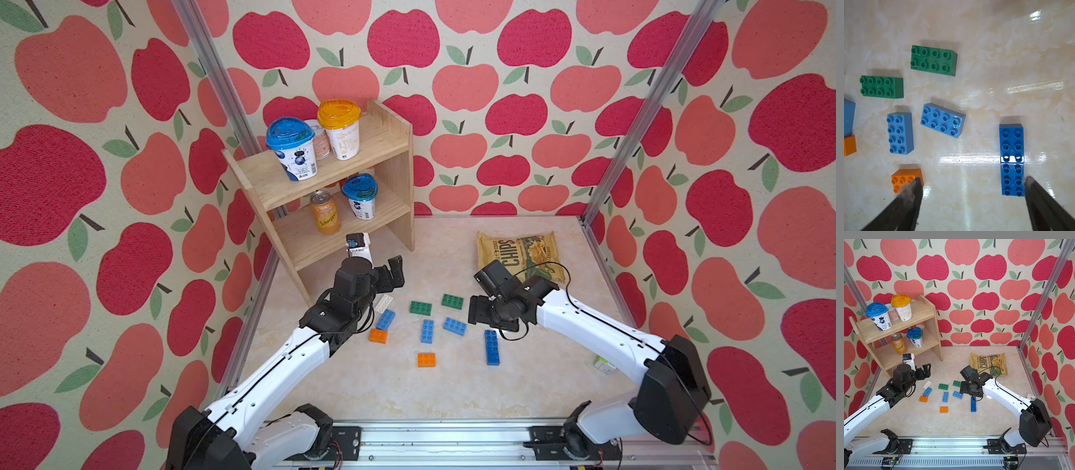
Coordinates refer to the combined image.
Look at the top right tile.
approach-axis distance from the jaw tips to the orange brick located at <904, 177> - 90 mm
required lateral move for the orange brick located at <904, 177> - left
